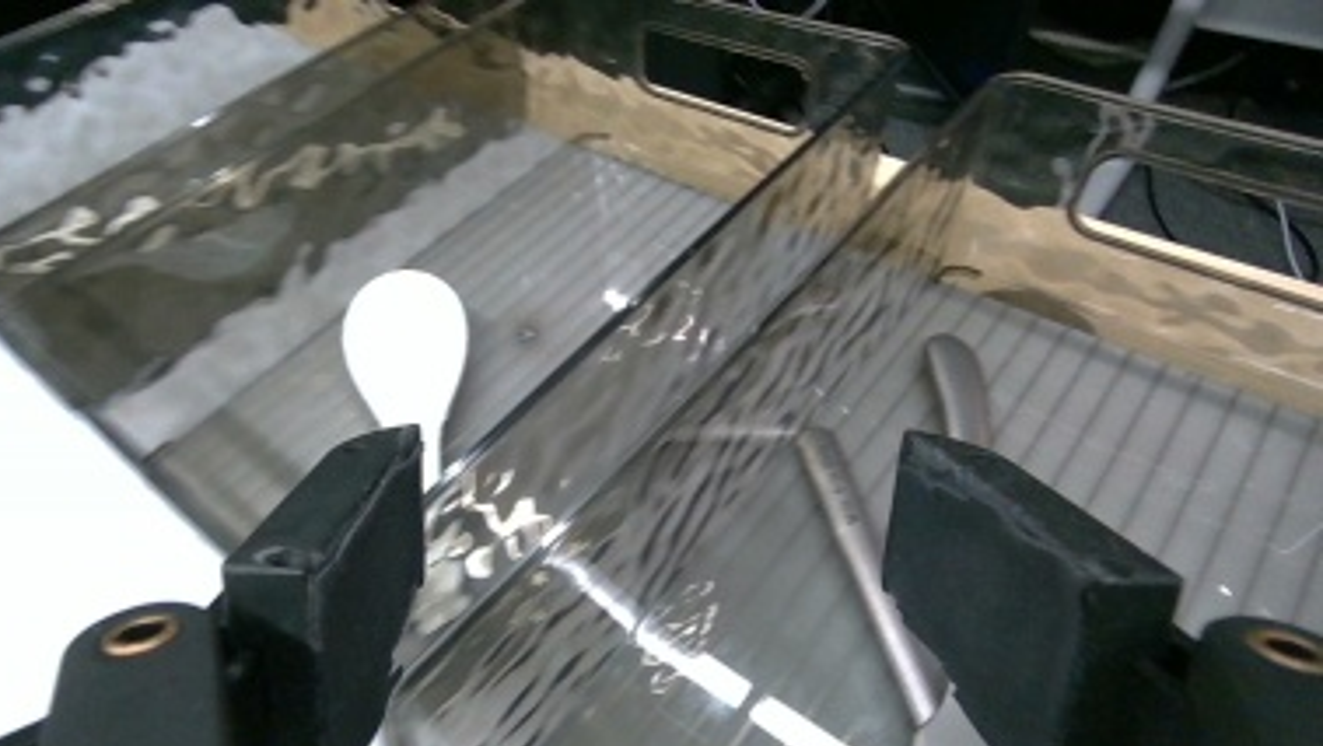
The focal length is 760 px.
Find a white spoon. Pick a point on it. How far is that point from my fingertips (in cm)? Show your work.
Where the fingertips would meet: pixel (640, 465), depth ≈ 11.2 cm
White spoon: pixel (407, 320), depth ≈ 27.4 cm
Ahead = object depth - fingertip depth = 27.4 - 11.2 = 16.2 cm
Right of the fingertips ≈ -7.1 cm
Down from the fingertips ≈ -4.2 cm
Total distance = √(ahead² + right² + down²) = √(16.2² + (-7.1)² + (-4.2)²) = 18.2 cm
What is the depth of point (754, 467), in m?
0.23
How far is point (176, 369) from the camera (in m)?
0.29
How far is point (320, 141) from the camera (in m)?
0.27
